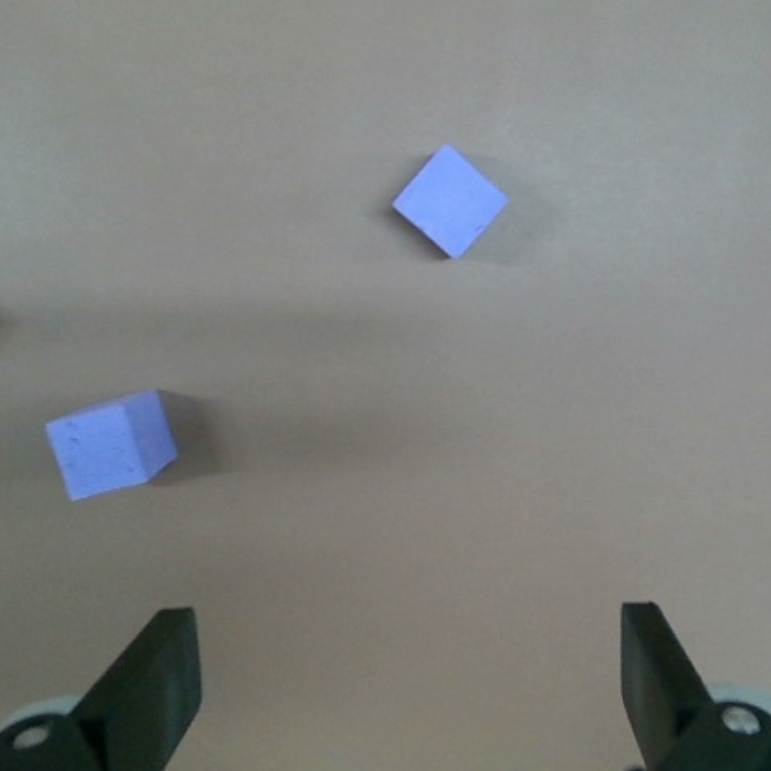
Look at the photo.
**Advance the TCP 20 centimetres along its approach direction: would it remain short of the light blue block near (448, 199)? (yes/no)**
Yes

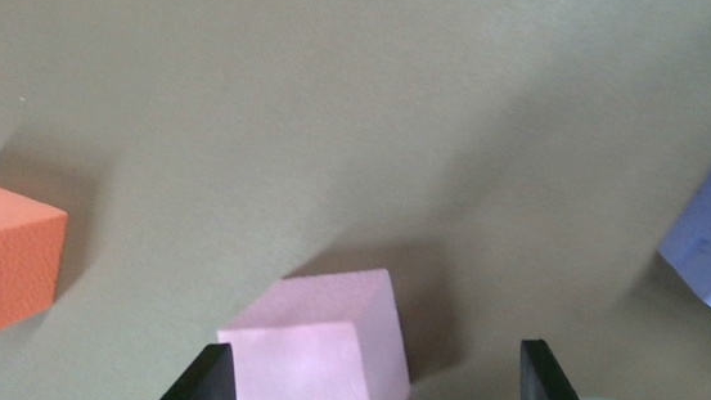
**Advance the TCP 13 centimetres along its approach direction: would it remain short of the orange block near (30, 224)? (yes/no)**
No

